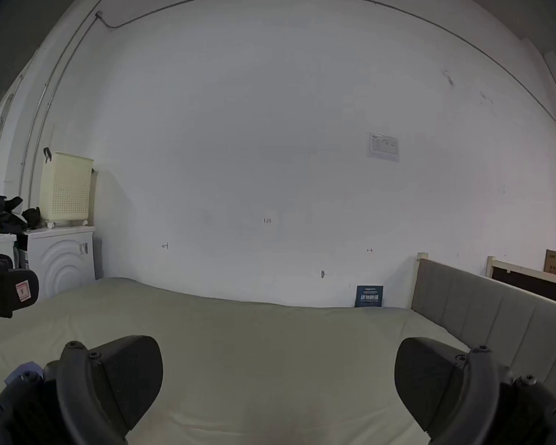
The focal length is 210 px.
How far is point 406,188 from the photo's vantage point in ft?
3.65

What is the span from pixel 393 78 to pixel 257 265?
61.30 inches

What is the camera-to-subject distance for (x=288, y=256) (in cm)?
114.6

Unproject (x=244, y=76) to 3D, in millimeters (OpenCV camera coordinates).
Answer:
(-221, -961, 1163)

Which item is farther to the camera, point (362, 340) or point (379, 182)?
point (379, 182)

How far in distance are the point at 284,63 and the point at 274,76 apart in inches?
5.14

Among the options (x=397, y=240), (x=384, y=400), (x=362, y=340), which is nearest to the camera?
(x=384, y=400)

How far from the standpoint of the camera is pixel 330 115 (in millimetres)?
1131

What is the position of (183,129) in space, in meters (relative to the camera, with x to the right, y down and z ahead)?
(-0.604, -0.601, 1.184)

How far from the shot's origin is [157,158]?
1193 mm

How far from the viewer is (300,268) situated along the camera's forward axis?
1.14 m

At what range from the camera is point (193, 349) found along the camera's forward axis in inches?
23.29

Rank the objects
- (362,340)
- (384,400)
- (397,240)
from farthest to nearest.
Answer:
1. (397,240)
2. (362,340)
3. (384,400)

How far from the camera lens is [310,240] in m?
1.14

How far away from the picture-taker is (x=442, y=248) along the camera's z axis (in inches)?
43.09

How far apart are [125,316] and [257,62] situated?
1646 millimetres

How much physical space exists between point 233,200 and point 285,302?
0.66 metres

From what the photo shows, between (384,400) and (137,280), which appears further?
(137,280)

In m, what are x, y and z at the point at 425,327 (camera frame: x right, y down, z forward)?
(0.688, 0.476, 0.732)

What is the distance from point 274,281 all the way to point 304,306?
0.23m

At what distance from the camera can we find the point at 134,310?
777 millimetres

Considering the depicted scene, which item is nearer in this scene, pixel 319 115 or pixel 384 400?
pixel 384 400

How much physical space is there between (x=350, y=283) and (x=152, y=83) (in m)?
1.99
